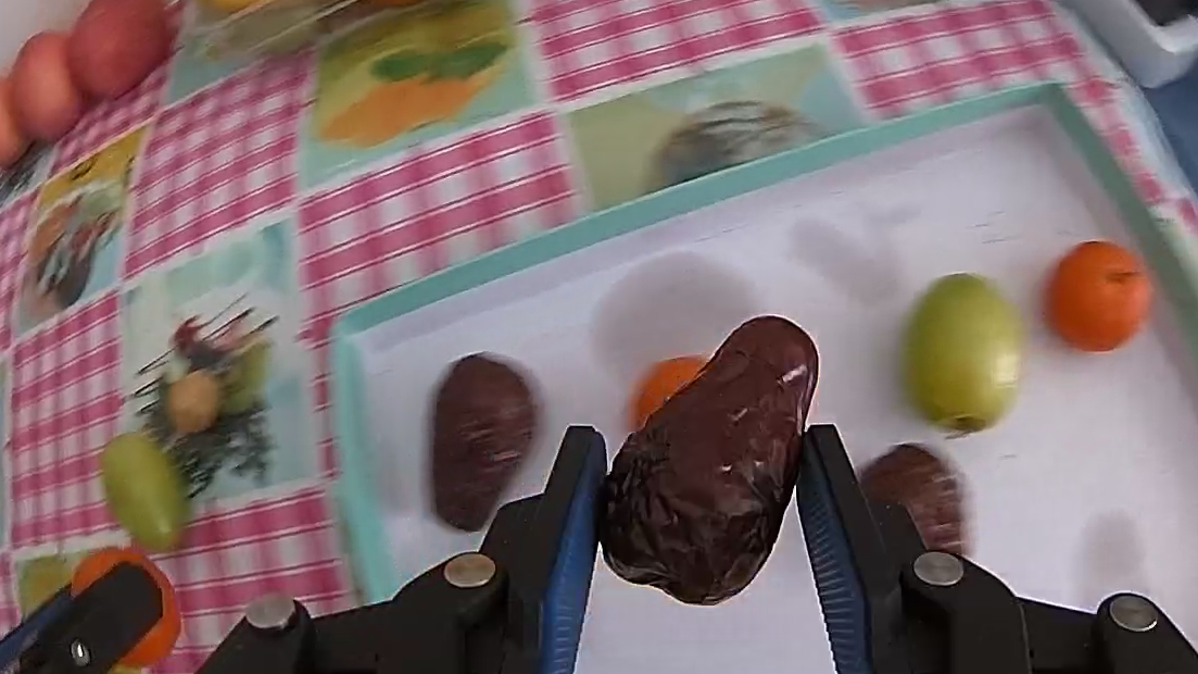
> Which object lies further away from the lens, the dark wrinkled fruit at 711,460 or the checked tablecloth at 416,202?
The checked tablecloth.
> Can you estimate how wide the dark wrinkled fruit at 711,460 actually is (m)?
0.027m.
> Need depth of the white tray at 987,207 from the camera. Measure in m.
0.243m.
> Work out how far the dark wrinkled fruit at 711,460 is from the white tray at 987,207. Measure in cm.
18.9cm.
